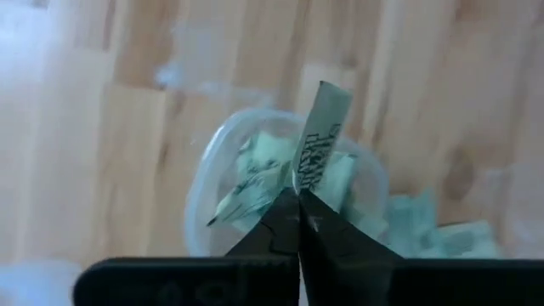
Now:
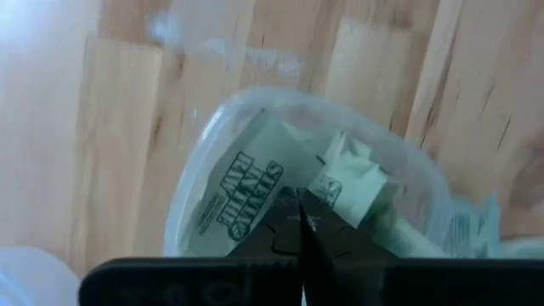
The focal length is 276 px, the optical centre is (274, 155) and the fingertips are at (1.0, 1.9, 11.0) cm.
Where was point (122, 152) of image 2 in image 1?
[136, 175]
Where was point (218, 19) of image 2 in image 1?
[210, 67]
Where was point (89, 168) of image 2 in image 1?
[108, 191]
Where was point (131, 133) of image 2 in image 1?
[142, 159]
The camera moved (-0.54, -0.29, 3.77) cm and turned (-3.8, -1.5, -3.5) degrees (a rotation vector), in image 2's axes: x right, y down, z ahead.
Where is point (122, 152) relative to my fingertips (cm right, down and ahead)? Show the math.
Same point in image 1: (136, 175)
Lens distortion: small
Without the rotation = (136, 175) rotated by (3.8, 1.5, 3.5) degrees = (145, 148)
Shift in x = 145 - 122 = 23 px
Pixels from centre = 145 - 274 = -129 px
Depth = (focal length * move right - pixels from centre * move ahead) / shift = (276 * (-0.54) - (-129) * 3.77) / 23 = (-149.04 - (-486.33)) / 23 = 337.29 / 23 = 14.7 cm
Right of the camera = (x - centre x) * depth / focal length = (122 - 274) * 14.7 / 276 = -8.1 cm
Down from the camera = (y - centre y) * depth / focal length = (152 - 155) * 14.7 / 276 = -0.2 cm
From the fingertips = (right, down, depth) - fingertips = (-8.1, -0.2, 14.7) - (1.0, 1.9, 11.0) = (-9.1, -2.1, 3.7) cm
Between the fingers? no
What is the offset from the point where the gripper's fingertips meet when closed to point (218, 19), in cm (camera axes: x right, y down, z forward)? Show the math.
Same point in image 1: (210, 67)
Lens distortion: small
Without the rotation = (210, 67) rotated by (3.8, 1.5, 3.5) degrees = (222, 43)
Shift in y = 43 - 19 = 24 px
Pixels from centre = 43 - 155 = -112 px
Depth = (focal length * move down - pixels from centre * move ahead) / shift = (276 * (-0.29) - (-112) * 3.77) / 24 = (-80.04 - (-422.24)) / 24 = 342.2 / 24 = 14.3 cm
Right of the camera = (x - centre x) * depth / focal length = (218 - 274) * 14.3 / 276 = -2.9 cm
Down from the camera = (y - centre y) * depth / focal length = (19 - 155) * 14.3 / 276 = -7.0 cm
From the fingertips = (right, down, depth) - fingertips = (-2.9, -7.0, 14.3) - (1.0, 1.9, 11.0) = (-3.9, -8.9, 3.3) cm
Between the fingers? no
